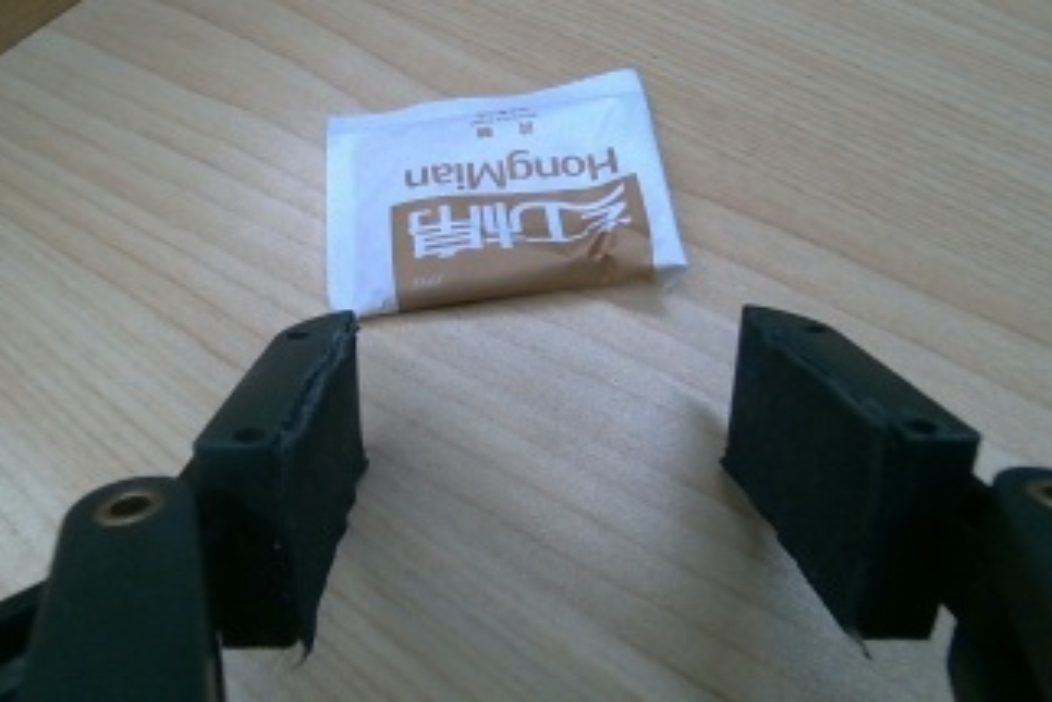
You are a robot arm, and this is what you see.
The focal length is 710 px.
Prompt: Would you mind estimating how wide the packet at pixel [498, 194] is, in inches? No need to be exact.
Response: 2 in

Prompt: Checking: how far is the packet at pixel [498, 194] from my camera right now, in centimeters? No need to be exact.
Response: 12 cm

